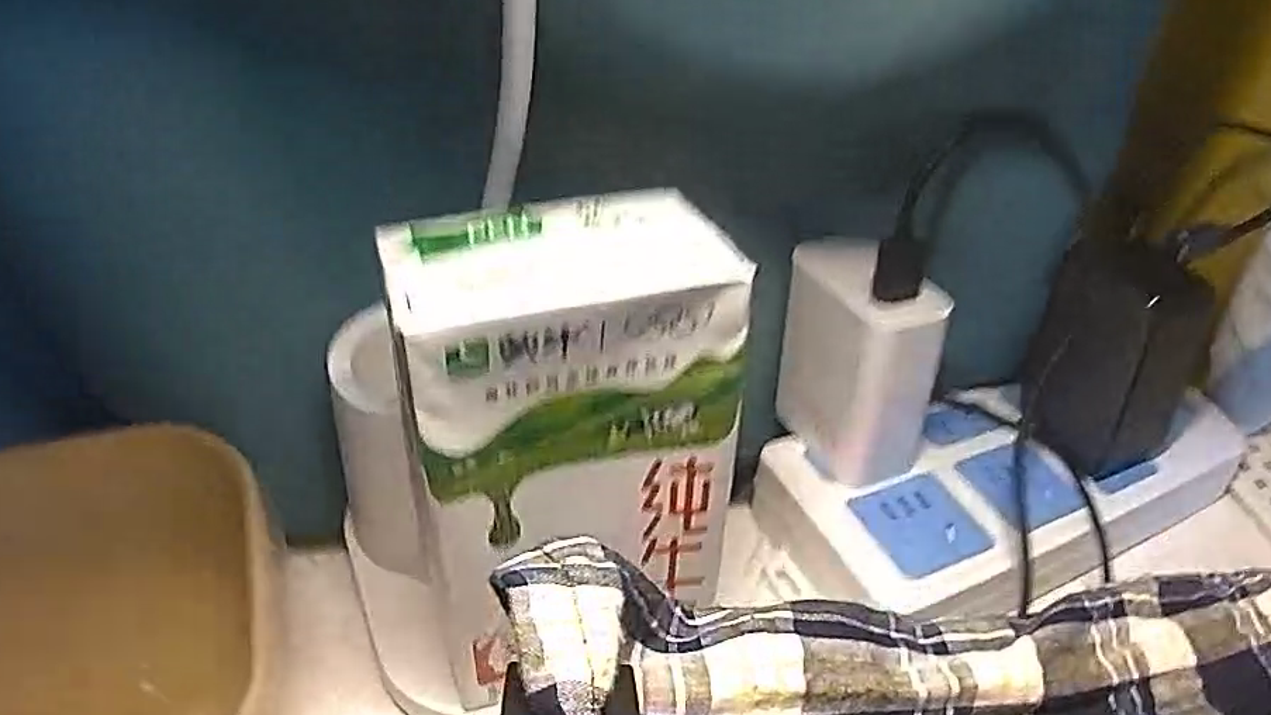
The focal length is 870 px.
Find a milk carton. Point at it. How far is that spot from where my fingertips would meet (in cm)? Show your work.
Where the fingertips would meet: pixel (562, 694), depth: about 13.1 cm
Milk carton: pixel (572, 345), depth: about 15.9 cm
Forward = object depth - fingertip depth = 15.9 - 13.1 = 2.8 cm
Right of the fingertips: about 0.2 cm
Down from the fingertips: about -5.7 cm
Total distance = sqrt(forward^2 + right^2 + down^2) = sqrt(2.8^2 + 0.2^2 + (-5.7)^2) = 6.4 cm
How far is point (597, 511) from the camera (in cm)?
18.3
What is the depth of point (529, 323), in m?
0.15
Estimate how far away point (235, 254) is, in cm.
19.8
